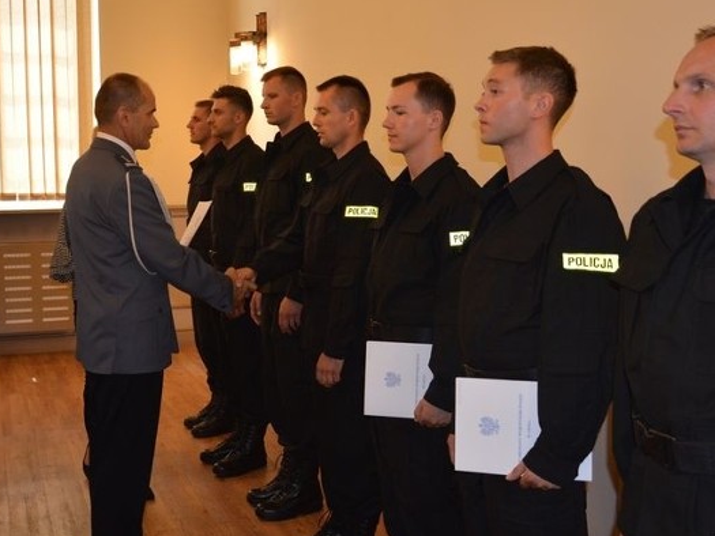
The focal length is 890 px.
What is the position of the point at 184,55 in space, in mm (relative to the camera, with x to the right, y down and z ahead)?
(-1442, -1776, 7367)

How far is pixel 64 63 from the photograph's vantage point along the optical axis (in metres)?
7.06

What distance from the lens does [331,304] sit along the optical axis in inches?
131

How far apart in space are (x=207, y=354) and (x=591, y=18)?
2.98 m

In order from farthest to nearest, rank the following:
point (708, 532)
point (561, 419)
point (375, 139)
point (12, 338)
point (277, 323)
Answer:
point (12, 338) → point (375, 139) → point (277, 323) → point (561, 419) → point (708, 532)

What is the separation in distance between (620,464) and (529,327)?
455 millimetres

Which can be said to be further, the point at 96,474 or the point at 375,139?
the point at 375,139

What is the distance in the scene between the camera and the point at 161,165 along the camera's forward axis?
24.3ft

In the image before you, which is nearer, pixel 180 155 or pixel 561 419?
pixel 561 419

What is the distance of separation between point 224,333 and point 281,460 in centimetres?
91

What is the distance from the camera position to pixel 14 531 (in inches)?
146

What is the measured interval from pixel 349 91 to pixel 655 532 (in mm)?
2263

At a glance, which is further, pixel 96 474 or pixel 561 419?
pixel 96 474

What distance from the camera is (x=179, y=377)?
6.33 metres

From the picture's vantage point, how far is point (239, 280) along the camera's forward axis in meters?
3.76

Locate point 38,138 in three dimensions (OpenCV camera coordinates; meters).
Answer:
(-2.55, -1.04, 7.02)

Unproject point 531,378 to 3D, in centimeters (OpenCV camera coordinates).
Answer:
(44, 28, 230)

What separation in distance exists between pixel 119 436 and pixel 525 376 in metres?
1.46

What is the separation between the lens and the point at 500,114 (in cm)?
243

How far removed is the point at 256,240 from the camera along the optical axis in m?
4.40

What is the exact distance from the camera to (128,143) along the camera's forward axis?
315 cm

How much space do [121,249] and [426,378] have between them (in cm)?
112

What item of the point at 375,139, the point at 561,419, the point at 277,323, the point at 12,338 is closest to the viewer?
the point at 561,419
